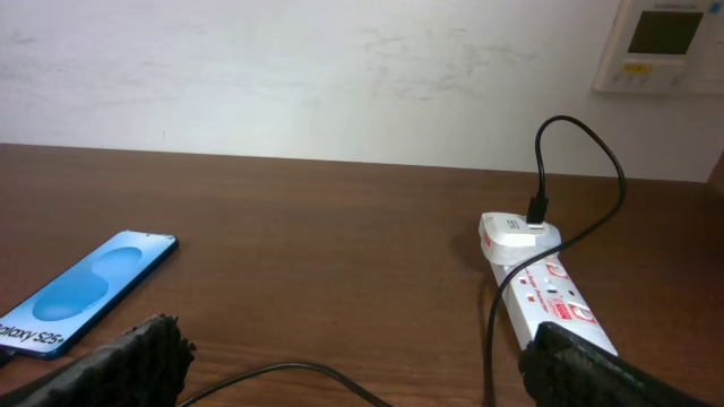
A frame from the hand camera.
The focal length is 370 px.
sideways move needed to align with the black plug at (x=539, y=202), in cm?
It comes to 17.3 cm to the right.
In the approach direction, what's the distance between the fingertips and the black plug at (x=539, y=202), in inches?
Something like 9.9 in.
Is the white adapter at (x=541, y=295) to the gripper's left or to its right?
Going by the photo, right.
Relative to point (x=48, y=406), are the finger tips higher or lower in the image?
The finger tips are higher in the image.
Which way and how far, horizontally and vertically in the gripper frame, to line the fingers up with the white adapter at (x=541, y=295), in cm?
It's 15.8 cm to the right and 13.5 cm down.
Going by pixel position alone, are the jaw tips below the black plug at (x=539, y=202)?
Yes.
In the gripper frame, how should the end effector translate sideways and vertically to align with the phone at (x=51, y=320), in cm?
Aligning the claw with the phone at (x=51, y=320) in the tool frame takes 25.3 cm to the left and 14.1 cm down.
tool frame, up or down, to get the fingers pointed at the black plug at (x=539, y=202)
For pointing at the black plug at (x=539, y=202), the required vertical shift in gripper coordinates is down.
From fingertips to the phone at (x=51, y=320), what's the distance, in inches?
Roughly 13.0 in.
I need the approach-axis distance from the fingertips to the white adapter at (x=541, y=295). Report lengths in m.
0.186 m ahead.
